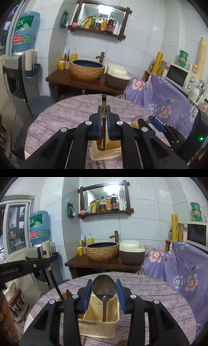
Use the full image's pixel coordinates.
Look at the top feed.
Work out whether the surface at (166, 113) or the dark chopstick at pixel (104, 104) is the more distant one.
the surface at (166, 113)
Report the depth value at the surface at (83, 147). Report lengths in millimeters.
45 millimeters
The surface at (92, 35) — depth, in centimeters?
88.1 centimeters
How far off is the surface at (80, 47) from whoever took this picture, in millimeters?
942 millimeters
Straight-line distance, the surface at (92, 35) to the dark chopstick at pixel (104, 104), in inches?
41.6 inches
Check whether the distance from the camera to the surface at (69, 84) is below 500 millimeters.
no
